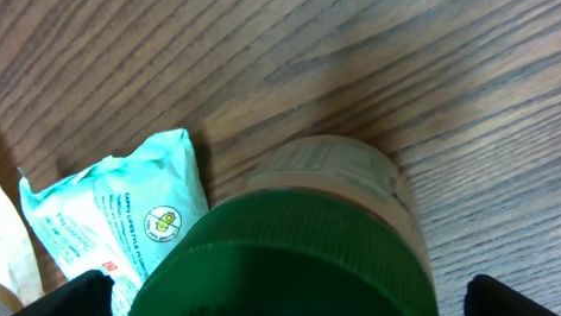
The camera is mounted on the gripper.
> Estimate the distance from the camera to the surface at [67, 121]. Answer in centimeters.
17.3cm
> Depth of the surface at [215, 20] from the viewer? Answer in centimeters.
14.4cm
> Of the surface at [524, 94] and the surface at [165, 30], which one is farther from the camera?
The surface at [165, 30]
